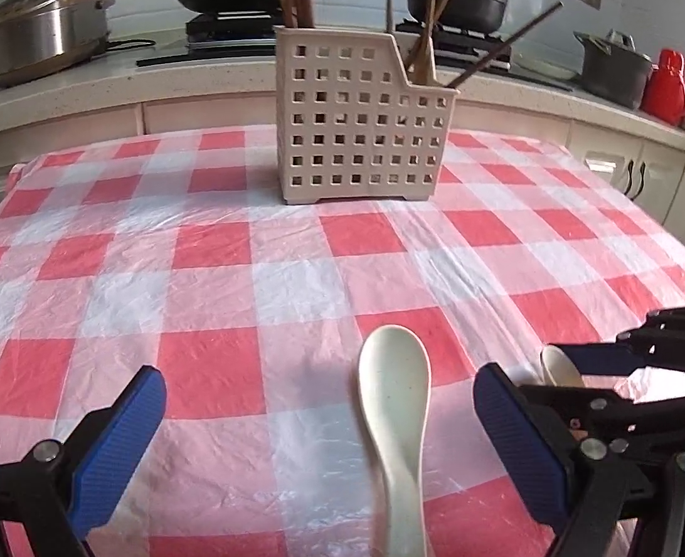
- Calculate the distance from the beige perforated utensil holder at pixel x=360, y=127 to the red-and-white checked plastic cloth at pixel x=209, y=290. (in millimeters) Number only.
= 172
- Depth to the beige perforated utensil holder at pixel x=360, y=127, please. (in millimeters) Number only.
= 293
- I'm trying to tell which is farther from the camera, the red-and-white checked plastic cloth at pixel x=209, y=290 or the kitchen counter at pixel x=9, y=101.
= kitchen counter
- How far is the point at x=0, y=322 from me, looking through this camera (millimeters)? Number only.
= 186
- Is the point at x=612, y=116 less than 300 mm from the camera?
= no
